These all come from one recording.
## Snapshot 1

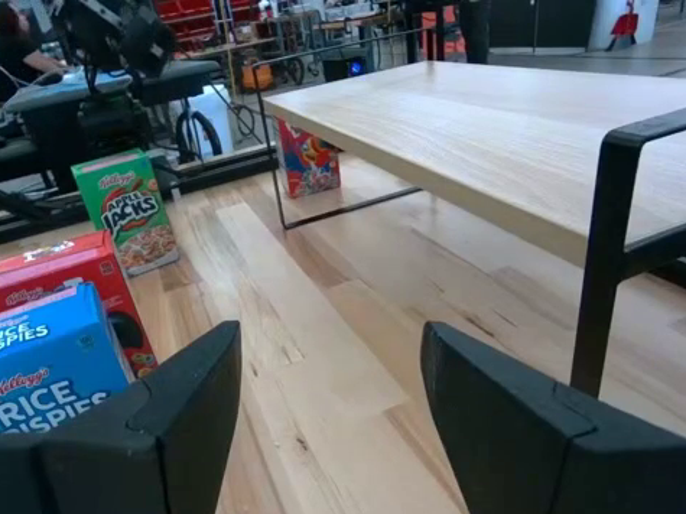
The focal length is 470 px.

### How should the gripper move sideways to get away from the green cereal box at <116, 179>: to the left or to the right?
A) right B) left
A) right

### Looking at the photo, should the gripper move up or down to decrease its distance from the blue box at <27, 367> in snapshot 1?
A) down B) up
A) down

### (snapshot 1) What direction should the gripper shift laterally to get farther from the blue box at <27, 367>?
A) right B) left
A) right

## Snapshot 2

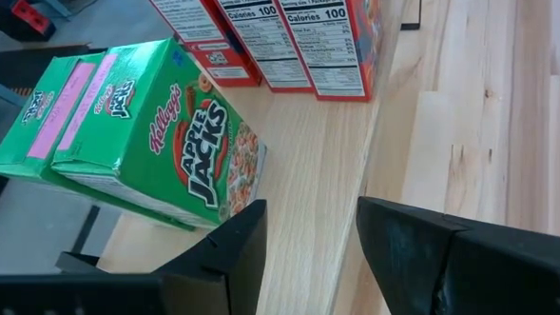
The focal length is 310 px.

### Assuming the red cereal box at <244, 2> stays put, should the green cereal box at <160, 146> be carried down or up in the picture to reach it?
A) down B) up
B) up

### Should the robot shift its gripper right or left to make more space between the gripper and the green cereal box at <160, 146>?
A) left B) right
B) right

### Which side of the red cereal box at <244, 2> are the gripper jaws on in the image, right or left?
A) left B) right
B) right

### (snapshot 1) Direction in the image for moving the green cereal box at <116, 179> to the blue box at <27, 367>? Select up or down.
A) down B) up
A) down

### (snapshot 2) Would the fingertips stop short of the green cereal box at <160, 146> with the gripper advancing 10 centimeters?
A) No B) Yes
A) No

